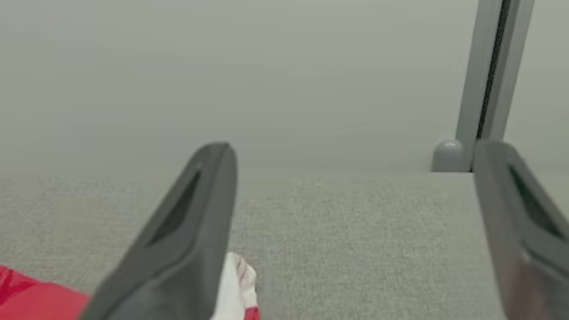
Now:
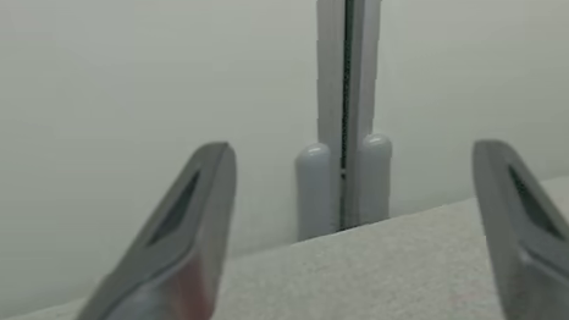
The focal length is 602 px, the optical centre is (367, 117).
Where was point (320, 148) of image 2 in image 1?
[455, 144]
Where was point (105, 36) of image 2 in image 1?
[313, 20]
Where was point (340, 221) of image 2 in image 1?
hidden
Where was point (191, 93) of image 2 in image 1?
[363, 77]
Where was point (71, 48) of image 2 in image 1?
[287, 25]
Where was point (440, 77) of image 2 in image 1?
out of view
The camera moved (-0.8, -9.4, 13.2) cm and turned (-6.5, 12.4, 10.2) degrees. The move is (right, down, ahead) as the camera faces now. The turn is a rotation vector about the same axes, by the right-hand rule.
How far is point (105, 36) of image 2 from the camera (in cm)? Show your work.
Same point in image 1: (313, 20)
Lens distortion: small
Without the rotation = (313, 20) rotated by (6.5, -12.4, -10.2) degrees = (150, -34)
Parallax in y = -34 - 36 = -70 px
Pixels from centre = -34 - 117 = -151 px
Depth = (focal length × move down - pixels from centre × move ahead) / parallax = (602 × (-9.4) - (-151) × 13.2) / (-70) = (-5658.8 - (-1993.2)) / (-70) = -3665.6 / (-70) = 52.4 cm
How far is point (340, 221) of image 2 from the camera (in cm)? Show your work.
Same point in image 1: hidden, so can't triangulate
Depth by eye ≈ 75.2 cm
